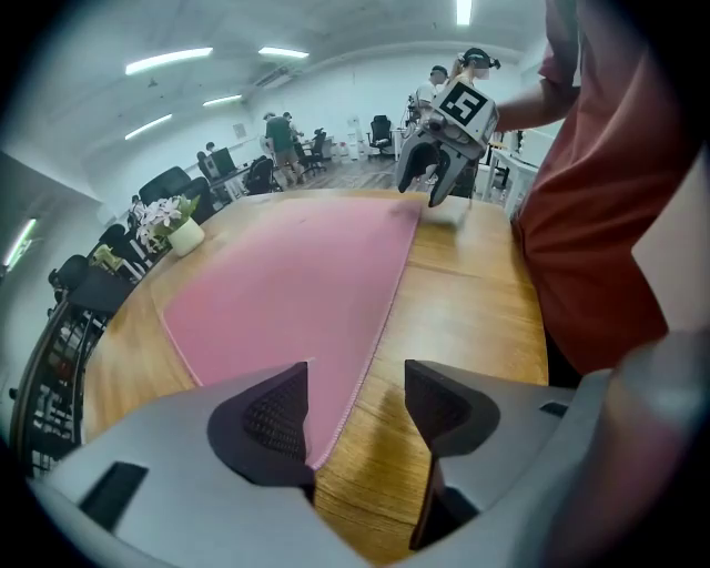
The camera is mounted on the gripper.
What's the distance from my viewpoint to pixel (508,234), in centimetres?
23.5cm

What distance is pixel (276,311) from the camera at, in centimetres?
19.6cm

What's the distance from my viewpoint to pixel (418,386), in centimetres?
7.4cm

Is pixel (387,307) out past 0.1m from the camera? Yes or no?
Yes

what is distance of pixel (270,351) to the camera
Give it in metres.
0.162m

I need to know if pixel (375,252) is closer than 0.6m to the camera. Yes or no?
Yes

